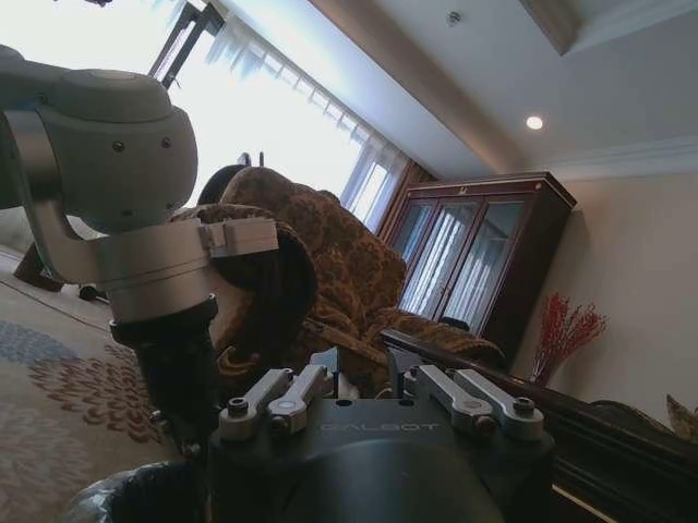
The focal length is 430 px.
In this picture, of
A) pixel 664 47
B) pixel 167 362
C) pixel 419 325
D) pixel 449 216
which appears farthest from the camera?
pixel 449 216

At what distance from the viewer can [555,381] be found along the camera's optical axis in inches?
108.57

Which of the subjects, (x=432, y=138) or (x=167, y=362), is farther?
(x=432, y=138)

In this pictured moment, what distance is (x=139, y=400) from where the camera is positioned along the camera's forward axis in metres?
1.36

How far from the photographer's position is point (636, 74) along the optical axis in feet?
8.28

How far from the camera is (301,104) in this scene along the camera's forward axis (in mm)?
3933

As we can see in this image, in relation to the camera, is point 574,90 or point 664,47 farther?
point 574,90

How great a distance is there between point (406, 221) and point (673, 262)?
2.28 m

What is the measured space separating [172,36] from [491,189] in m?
2.82

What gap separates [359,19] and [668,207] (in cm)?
242.9

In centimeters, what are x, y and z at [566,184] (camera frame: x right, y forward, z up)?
(180.9, 346.6, 66.0)

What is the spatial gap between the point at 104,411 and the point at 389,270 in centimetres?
139.0

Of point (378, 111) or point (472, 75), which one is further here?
point (378, 111)

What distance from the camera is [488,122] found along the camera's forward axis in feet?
11.86

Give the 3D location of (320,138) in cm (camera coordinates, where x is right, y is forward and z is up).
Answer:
(-23.1, 406.8, 120.5)

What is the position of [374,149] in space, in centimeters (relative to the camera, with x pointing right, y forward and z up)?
(30.6, 434.7, 117.6)

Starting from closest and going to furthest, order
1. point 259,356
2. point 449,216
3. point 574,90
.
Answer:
point 259,356, point 574,90, point 449,216

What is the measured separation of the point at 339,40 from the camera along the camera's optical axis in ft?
10.12

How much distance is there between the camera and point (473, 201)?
3.59 metres

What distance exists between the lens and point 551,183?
3095 millimetres

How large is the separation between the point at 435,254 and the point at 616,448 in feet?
10.88

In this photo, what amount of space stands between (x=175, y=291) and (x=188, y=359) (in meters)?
0.04

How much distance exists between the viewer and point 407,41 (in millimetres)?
3124
